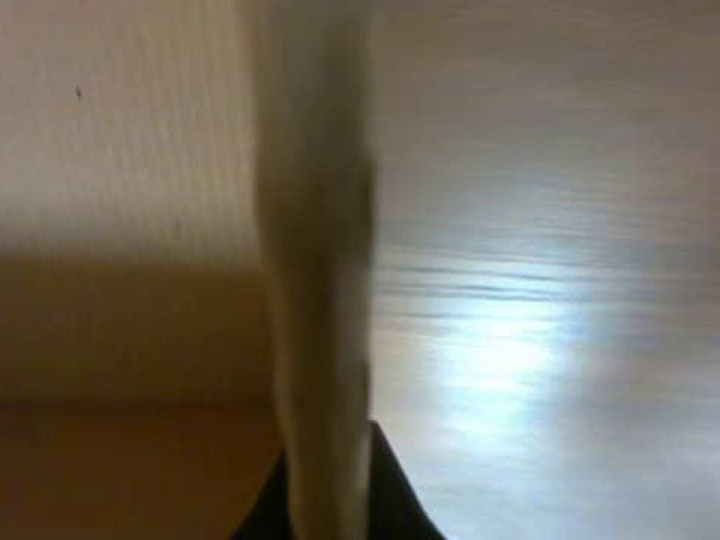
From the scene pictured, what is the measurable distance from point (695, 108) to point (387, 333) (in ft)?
0.453

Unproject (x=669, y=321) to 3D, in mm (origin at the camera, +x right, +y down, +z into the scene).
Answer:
(138, 23, 221)

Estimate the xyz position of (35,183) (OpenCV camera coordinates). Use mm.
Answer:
(-101, -27, 147)

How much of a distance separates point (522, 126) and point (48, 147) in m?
0.154

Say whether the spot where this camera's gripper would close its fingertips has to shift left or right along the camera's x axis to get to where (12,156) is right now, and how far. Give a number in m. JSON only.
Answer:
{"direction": "left", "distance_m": 0.106}

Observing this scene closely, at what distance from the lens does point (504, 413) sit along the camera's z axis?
0.236 m

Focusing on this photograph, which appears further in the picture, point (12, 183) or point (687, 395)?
point (687, 395)

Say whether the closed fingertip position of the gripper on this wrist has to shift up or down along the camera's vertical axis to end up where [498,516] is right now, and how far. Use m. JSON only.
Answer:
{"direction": "down", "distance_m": 0.107}

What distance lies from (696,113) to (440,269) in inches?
4.12

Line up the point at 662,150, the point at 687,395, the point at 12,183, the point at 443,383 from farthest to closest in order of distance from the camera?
the point at 687,395
the point at 443,383
the point at 662,150
the point at 12,183

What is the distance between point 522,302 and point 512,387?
0.157 ft

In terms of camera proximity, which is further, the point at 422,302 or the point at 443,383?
the point at 443,383

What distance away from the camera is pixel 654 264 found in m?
0.204

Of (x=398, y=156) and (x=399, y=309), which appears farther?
(x=399, y=309)

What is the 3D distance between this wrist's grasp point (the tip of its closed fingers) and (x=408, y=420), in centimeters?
14.3

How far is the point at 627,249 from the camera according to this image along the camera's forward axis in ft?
0.653

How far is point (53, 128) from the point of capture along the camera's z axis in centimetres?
14.6

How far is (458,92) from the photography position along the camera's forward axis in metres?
0.160

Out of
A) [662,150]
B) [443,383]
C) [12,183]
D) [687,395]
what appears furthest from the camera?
[687,395]

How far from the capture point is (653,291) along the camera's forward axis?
0.211m

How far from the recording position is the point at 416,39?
15.0 cm

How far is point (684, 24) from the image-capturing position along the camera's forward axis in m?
0.159

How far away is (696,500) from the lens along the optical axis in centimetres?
29.4

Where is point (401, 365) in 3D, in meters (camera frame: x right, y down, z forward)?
(0.018, 0.041, 0.212)

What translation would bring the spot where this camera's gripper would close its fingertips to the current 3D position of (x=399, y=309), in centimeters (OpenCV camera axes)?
(2.0, -1.8, 10.3)

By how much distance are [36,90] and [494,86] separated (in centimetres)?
14.2

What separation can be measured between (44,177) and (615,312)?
225 millimetres
